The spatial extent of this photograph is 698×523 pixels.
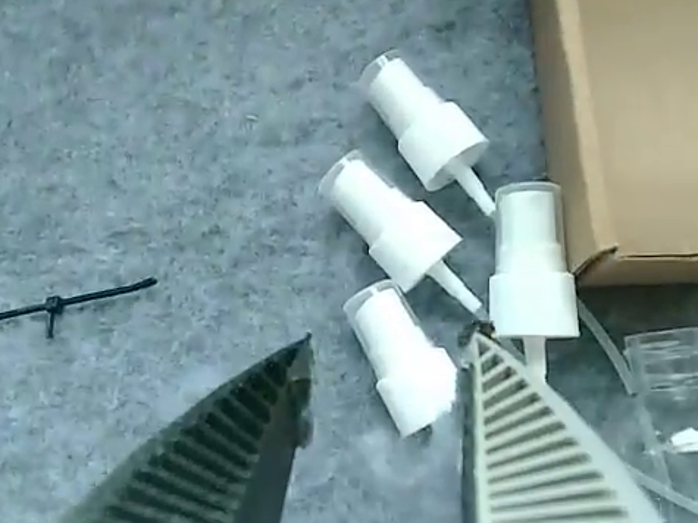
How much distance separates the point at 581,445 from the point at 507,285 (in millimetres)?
79

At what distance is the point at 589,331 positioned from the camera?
0.633 ft

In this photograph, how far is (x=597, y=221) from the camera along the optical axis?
15.7 cm

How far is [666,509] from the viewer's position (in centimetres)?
18.0

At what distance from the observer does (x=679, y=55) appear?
20.8 cm

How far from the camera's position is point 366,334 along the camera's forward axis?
7.38 inches

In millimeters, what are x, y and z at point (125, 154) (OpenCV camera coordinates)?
(-75, -36, 222)

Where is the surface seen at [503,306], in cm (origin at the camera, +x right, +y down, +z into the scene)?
(4.0, 1.2, 17.4)

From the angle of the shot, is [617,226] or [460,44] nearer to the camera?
[617,226]

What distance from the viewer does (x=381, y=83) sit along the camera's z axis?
0.661 feet

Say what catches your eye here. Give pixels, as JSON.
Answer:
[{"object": "black cable tie", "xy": [52, 310]}]

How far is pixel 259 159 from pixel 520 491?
151 millimetres

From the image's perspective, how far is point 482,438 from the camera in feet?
0.336

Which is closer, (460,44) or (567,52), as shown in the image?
(567,52)

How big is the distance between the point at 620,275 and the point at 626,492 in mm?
100

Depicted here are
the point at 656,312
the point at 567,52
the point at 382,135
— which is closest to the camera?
the point at 567,52

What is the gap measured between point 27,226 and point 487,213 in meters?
0.150

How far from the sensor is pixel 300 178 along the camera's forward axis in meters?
0.214
